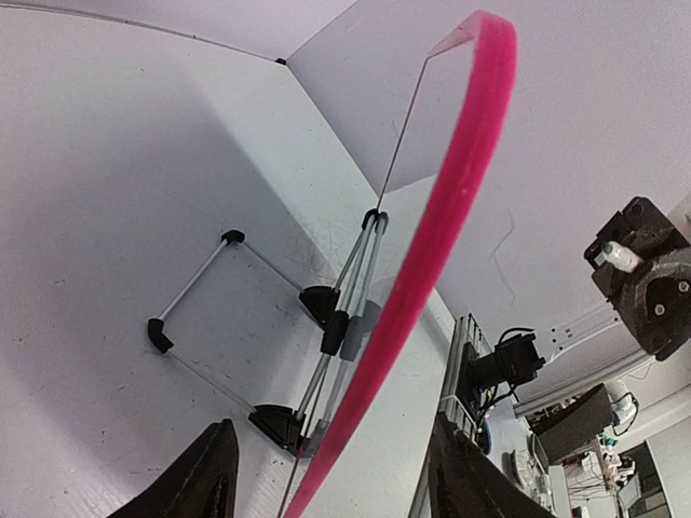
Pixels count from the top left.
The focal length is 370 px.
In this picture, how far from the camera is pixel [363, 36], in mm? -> ~736 millimeters
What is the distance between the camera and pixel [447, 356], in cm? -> ~65.6 centimeters
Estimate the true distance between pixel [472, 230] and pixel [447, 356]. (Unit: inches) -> ~11.0 inches
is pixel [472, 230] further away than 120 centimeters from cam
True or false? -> False
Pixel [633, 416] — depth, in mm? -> ~1501 millimeters
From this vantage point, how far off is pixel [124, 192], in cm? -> ~27.5 centimeters
